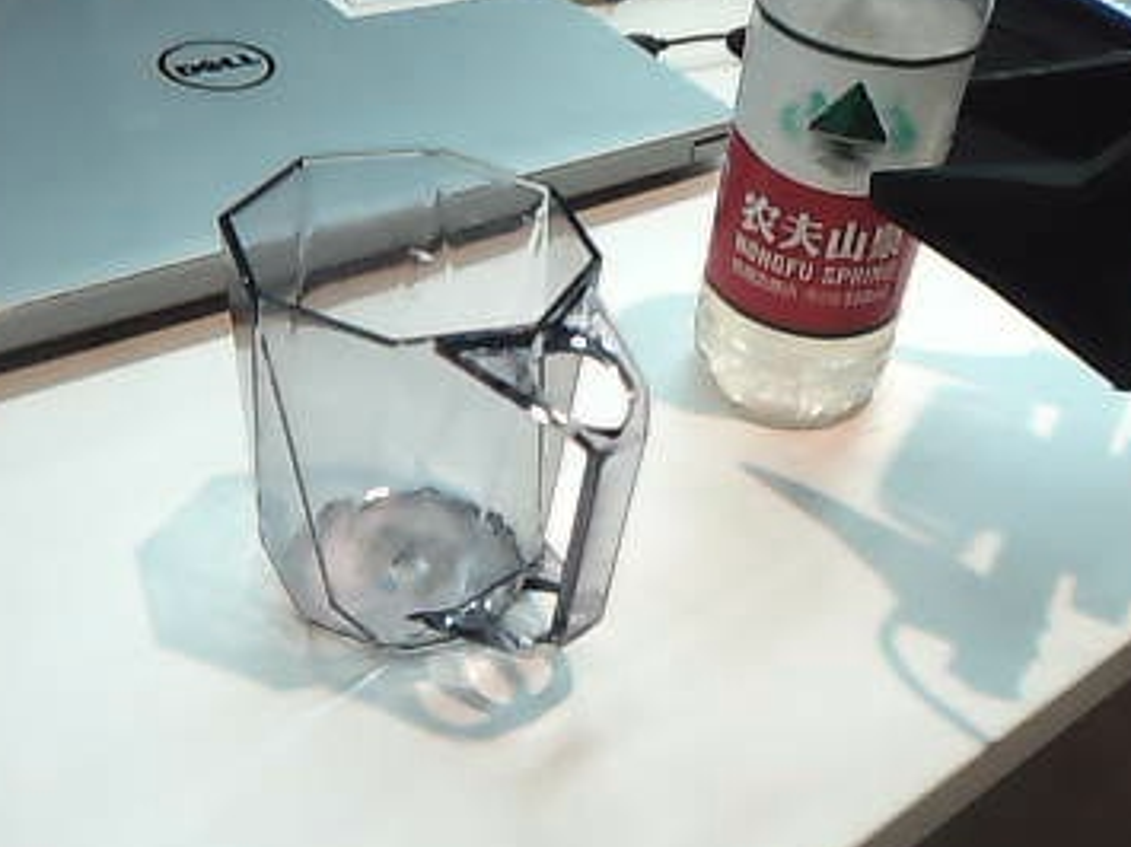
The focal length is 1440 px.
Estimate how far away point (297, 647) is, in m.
0.356
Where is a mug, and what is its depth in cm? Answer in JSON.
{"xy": [428, 405], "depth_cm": 30.3}
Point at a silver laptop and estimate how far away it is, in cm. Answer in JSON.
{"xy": [119, 90], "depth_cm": 50.6}
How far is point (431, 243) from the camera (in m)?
0.358
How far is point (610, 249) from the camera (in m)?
0.519
